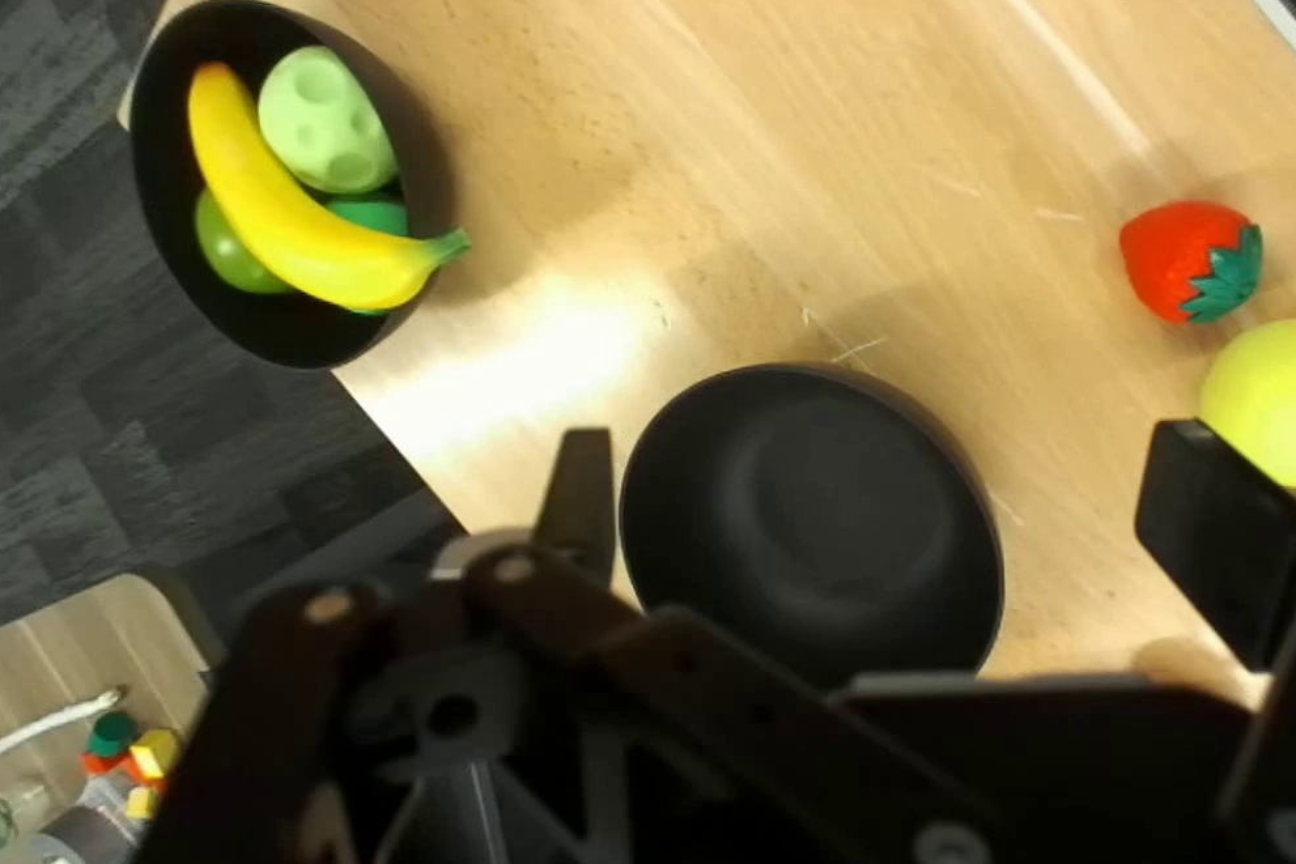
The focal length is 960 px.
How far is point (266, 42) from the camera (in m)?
0.444
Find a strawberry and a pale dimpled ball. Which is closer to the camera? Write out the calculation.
Strawberry: at (1167, 260), depth ≈ 32.2 cm
Pale dimpled ball: at (326, 118), depth ≈ 43.3 cm
Depths: 32.2 < 43.3
Closer: strawberry
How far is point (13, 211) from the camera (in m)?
1.823
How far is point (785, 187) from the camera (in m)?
0.423
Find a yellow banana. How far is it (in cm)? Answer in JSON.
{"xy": [275, 216], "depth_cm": 41.9}
